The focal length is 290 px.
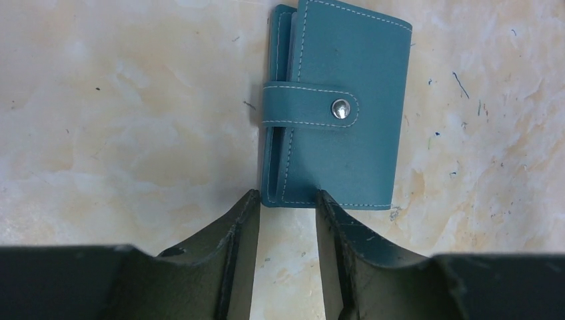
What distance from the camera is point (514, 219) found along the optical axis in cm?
23.9

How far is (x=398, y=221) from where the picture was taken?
0.193 metres

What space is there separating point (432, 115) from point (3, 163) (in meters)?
0.228

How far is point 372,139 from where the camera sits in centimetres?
15.5

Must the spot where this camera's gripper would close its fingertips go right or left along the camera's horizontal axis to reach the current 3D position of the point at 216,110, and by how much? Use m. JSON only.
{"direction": "left", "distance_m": 0.035}

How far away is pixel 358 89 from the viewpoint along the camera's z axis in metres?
0.147

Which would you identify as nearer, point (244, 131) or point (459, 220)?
point (244, 131)

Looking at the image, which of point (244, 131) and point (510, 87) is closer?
point (244, 131)

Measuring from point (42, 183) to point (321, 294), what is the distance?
15.5 centimetres

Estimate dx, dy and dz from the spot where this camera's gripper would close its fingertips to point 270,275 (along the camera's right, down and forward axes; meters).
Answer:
(-0.009, 0.046, 0.014)

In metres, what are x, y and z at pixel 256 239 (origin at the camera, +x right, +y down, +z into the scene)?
(-0.013, 0.034, 0.124)

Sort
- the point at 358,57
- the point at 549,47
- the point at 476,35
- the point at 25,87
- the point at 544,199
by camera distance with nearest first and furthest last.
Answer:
the point at 25,87, the point at 358,57, the point at 476,35, the point at 549,47, the point at 544,199

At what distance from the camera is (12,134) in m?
0.114

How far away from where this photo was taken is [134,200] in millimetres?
133

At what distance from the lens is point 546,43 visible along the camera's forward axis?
0.228 meters

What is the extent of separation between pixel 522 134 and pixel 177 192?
0.262 meters

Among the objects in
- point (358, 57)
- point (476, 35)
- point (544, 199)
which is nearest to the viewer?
point (358, 57)

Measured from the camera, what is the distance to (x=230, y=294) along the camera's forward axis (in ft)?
0.234

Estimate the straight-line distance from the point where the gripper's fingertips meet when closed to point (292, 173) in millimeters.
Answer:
14

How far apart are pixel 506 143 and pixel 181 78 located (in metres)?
0.241

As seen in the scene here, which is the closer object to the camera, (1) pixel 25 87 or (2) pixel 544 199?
(1) pixel 25 87

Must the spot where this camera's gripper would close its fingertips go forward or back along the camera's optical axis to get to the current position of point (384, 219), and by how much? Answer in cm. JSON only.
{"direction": "forward", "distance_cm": 3.9}

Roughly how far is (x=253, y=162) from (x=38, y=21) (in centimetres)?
10.6

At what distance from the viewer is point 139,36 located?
126 millimetres

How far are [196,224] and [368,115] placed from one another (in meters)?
0.105

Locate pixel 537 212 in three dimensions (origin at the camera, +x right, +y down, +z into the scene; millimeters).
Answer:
(220, 46, 250)

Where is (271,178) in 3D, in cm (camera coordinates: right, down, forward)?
(-0.8, 0.9, 14.8)
